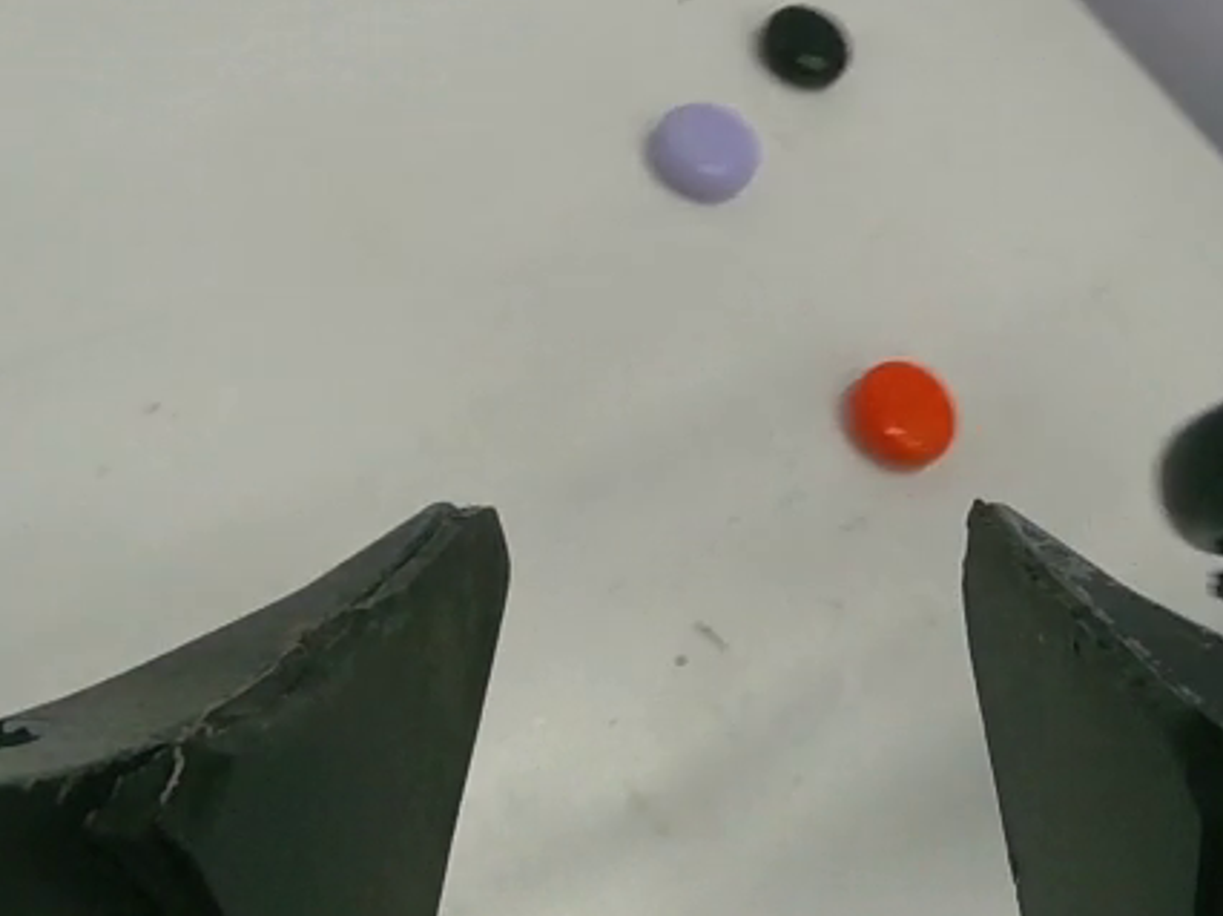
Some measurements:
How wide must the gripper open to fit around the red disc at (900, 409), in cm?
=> roughly 4.7 centimeters
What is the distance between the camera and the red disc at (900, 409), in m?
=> Roughly 0.488 meters.
